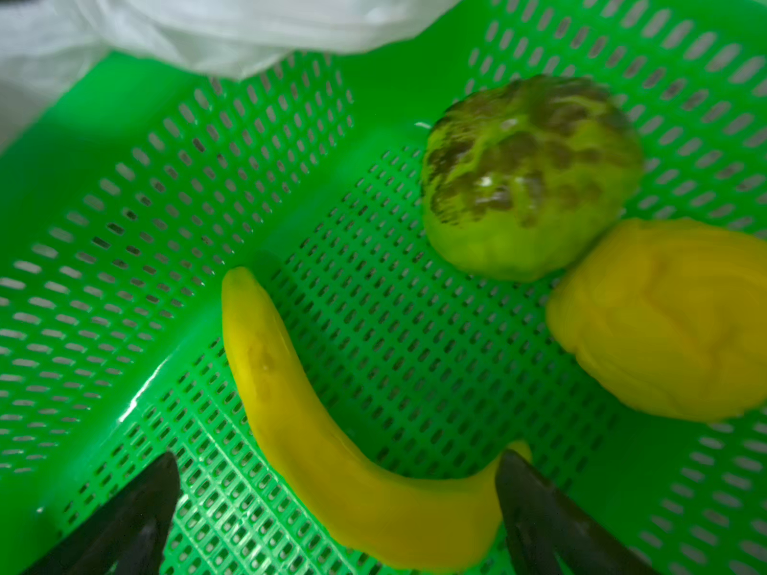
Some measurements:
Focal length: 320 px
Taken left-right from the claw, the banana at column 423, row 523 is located 0.03 meters to the right.
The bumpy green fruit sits 0.11 meters from the gripper's fingertips.
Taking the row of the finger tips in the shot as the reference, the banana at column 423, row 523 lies below it.
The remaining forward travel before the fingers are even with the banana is 0.01 meters.
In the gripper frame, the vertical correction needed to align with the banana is 0.05 meters down.
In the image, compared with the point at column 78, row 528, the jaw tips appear higher.
